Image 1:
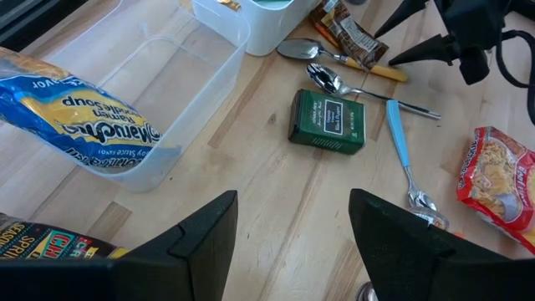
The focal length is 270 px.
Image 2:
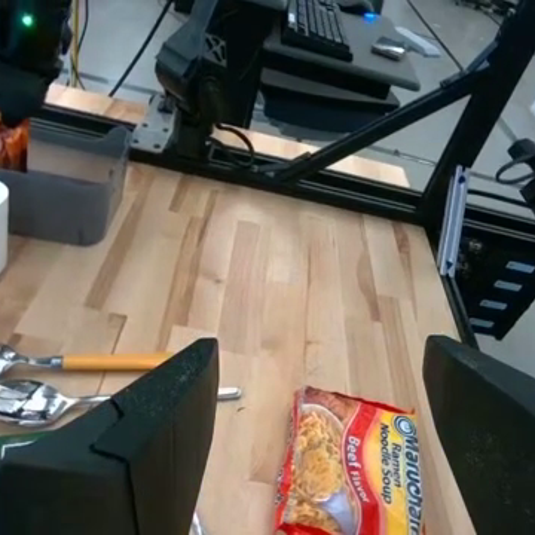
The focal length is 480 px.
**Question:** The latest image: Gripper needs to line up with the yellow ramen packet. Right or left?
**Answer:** Right

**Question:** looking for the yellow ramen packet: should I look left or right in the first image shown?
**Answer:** Left

